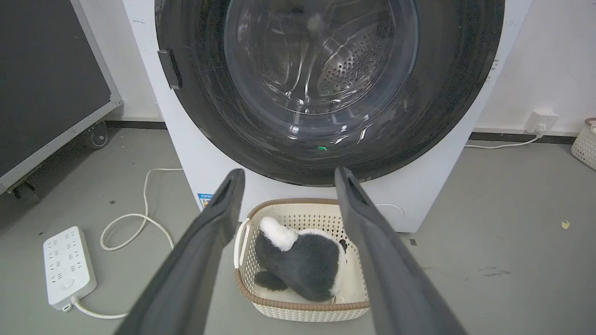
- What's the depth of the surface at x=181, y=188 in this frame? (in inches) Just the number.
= 32.3
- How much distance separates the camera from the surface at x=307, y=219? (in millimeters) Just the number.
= 581
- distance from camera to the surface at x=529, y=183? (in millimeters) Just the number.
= 804
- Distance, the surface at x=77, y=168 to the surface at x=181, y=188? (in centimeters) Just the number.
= 54.2
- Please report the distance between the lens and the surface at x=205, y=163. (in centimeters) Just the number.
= 52.7
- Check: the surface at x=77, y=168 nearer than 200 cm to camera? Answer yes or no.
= yes
